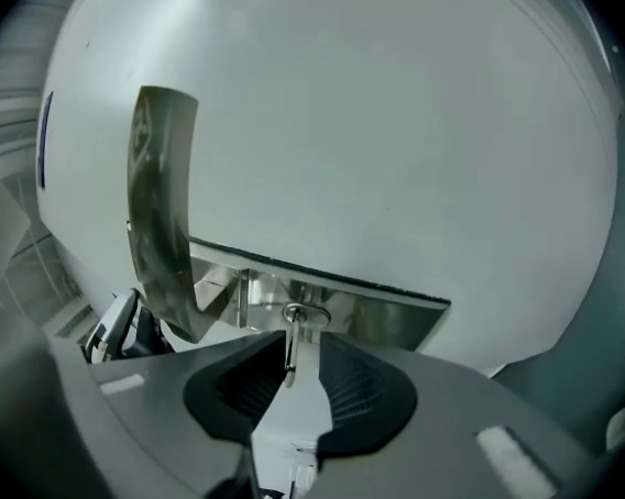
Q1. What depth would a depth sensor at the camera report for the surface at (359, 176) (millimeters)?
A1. 108 mm

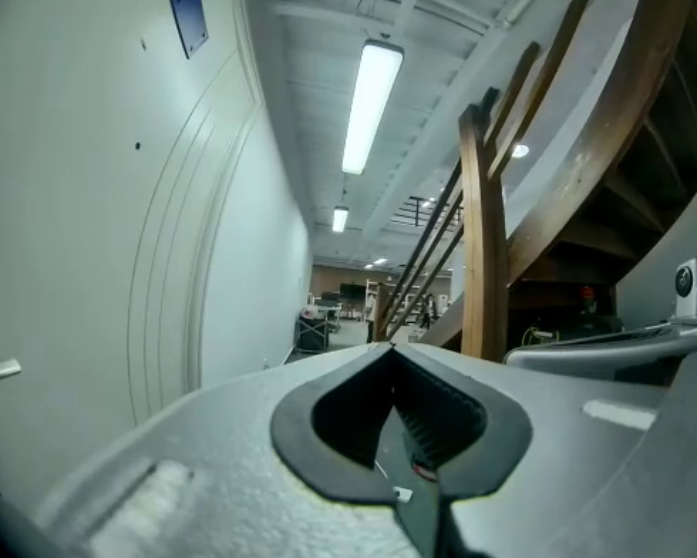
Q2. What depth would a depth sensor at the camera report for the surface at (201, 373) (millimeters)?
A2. 887 mm

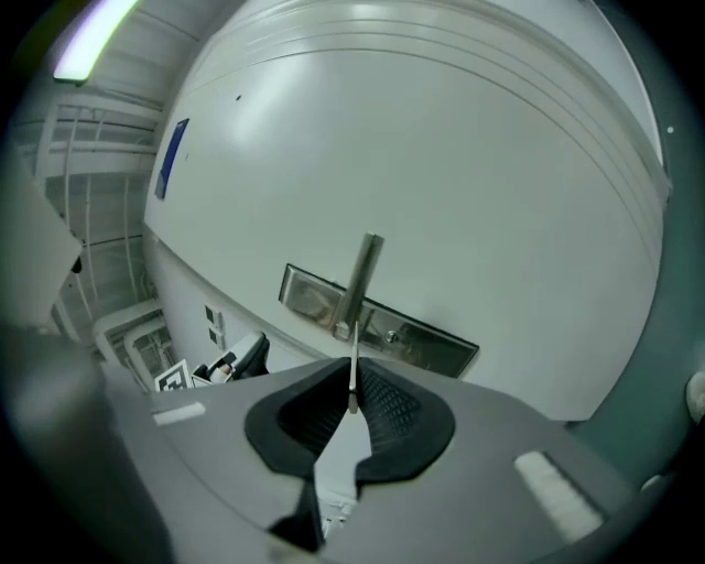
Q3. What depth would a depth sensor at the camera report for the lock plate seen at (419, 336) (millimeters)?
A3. 228 mm

